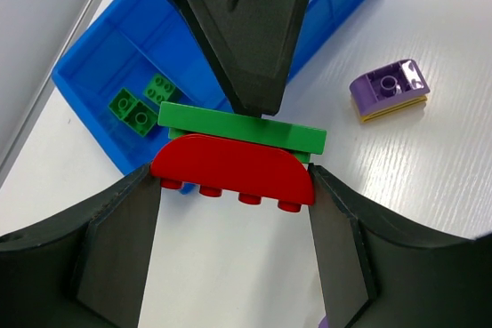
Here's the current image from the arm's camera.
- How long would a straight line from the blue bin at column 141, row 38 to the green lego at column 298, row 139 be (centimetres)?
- Approx. 36.4 centimetres.
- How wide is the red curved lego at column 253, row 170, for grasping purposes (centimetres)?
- Approx. 1.9 centimetres.
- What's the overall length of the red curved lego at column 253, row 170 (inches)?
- Approx. 2.3 inches.
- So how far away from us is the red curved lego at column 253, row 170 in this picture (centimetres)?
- Approx. 13.0 centimetres.
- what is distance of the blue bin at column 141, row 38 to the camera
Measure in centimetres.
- Approx. 43.7 centimetres.
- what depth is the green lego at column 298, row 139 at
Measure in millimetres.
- Approx. 130 millimetres.
